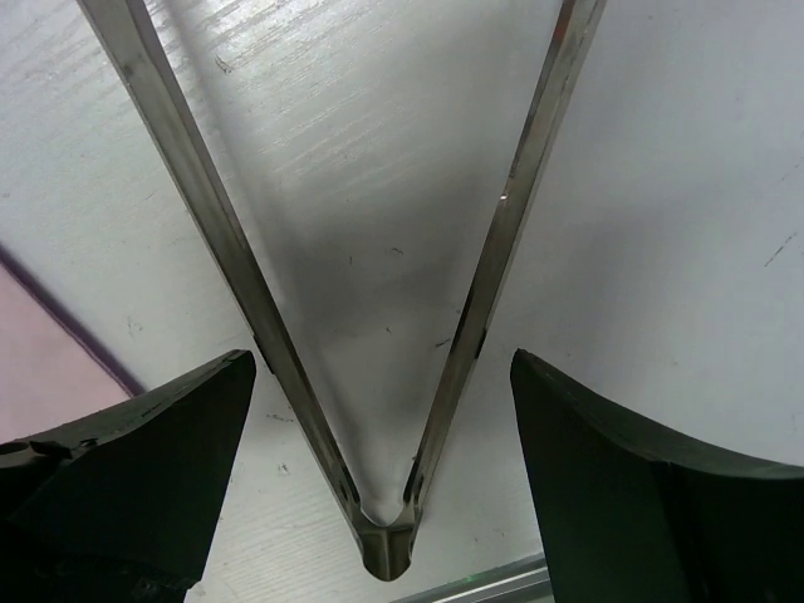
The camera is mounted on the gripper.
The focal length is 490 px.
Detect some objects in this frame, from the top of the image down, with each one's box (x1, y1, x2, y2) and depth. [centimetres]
- metal tongs: [78, 0, 606, 580]; 11.5 cm
- pink cloth: [0, 264, 129, 443]; 16.5 cm

